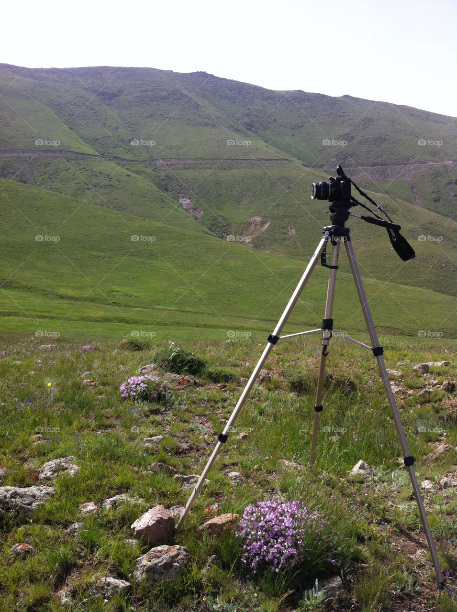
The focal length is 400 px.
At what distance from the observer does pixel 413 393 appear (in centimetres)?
798

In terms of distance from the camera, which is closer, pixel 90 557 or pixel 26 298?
pixel 90 557

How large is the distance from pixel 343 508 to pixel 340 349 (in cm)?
761

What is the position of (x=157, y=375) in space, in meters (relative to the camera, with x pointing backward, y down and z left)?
(-8.01, 1.38, 1.43)

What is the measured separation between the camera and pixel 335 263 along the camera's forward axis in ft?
14.4

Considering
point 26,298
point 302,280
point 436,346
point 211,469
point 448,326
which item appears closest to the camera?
point 302,280

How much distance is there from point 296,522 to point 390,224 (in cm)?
300

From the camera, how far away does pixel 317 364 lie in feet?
30.1

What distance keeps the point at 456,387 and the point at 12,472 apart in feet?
25.5

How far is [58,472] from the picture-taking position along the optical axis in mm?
4480

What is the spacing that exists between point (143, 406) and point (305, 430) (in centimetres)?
271

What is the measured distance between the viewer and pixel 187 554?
3.42 meters

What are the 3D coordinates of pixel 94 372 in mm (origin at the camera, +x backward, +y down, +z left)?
(-8406, 1402, 2813)

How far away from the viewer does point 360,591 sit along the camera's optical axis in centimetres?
324

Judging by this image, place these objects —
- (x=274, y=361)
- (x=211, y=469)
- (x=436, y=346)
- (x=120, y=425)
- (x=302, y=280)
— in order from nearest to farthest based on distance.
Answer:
(x=302, y=280) < (x=211, y=469) < (x=120, y=425) < (x=274, y=361) < (x=436, y=346)

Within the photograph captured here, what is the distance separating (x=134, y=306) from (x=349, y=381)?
61.3m

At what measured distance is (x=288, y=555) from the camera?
131 inches

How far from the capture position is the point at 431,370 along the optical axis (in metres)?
9.06

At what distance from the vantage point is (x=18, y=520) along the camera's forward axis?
375 centimetres

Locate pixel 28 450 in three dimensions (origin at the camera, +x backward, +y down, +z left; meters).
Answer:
(-5.07, 1.83, 2.53)

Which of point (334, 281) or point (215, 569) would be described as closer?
point (215, 569)

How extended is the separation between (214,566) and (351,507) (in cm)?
169
